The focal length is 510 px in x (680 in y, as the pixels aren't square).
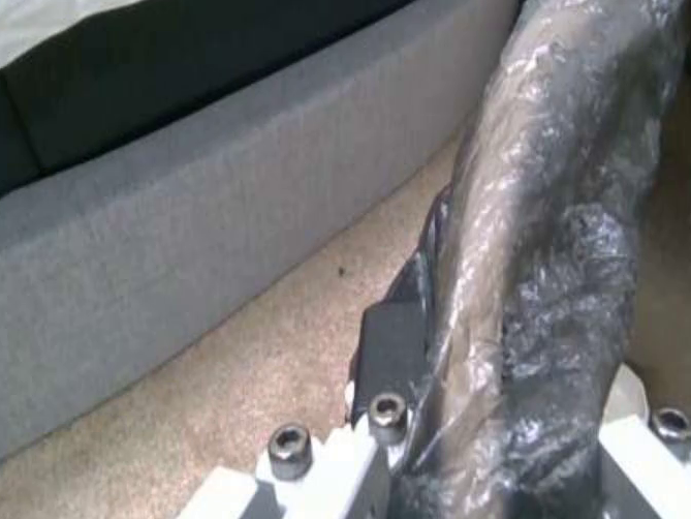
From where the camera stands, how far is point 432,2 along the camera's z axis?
61.5cm

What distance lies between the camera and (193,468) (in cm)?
46.1

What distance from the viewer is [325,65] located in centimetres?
52.4

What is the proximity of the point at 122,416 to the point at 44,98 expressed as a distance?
22.1cm

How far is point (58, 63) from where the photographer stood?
37.3cm

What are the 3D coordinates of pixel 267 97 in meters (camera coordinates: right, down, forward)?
(-0.072, -0.113, 0.487)

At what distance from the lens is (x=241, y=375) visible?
0.511 m

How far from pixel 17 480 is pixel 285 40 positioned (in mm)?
372

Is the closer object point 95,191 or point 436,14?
point 95,191

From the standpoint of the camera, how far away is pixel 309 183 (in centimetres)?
54.1

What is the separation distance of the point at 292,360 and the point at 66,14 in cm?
29.5

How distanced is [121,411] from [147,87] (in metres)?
0.225

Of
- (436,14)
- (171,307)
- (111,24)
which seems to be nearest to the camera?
(111,24)

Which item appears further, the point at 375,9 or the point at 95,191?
the point at 375,9

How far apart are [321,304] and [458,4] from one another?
336mm

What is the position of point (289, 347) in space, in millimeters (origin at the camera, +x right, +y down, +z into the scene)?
(-56, 69, 531)

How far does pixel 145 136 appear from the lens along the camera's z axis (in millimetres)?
438

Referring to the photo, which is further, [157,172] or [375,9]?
[375,9]

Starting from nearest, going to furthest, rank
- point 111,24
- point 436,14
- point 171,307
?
point 111,24
point 171,307
point 436,14

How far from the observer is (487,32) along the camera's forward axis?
0.698 metres

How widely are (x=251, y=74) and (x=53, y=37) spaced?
16.2cm

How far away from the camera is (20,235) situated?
38.6 cm

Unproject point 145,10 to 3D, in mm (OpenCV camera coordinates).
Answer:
(-146, -137, 392)
